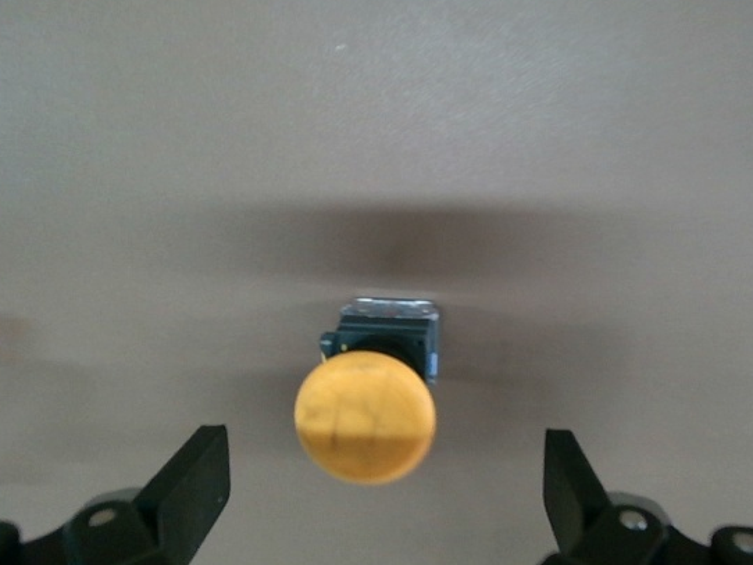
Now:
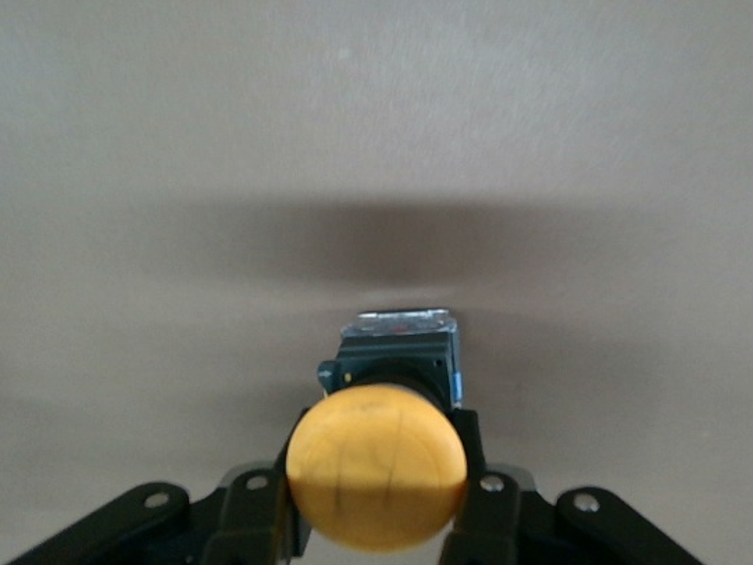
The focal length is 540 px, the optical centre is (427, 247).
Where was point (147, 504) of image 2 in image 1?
on the gripper
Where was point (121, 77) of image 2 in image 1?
[144, 73]
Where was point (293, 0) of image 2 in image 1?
[295, 1]
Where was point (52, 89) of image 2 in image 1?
[84, 85]
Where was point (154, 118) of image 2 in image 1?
[174, 109]
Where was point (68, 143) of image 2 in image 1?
[99, 133]
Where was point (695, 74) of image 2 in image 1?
[655, 58]
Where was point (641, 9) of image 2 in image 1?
[605, 0]
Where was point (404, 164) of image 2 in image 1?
[397, 145]
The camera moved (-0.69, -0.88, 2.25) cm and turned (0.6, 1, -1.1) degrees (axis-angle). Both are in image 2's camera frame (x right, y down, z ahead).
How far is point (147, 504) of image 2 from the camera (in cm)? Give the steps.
Same point in image 1: it moves with the camera, so can't triangulate
Depth ≈ 10.7 cm
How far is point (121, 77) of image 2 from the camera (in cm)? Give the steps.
Same point in image 1: (144, 73)
Lens distortion: small
Without the rotation = (144, 73) rotated by (-0.6, -1, 1.1) degrees = (136, 72)
Disparity in x = 136 − 121 = 15 px
Pixels from centre = 136 − 427 = -291 px
Depth = (focal length × move right − pixels from centre × move ahead) ÷ disparity = (540 × (-0.69) − (-291) × 2.25) ÷ 15 = (-372.6 − (-654.75)) ÷ 15 = 282.15 ÷ 15 = 18.8 cm
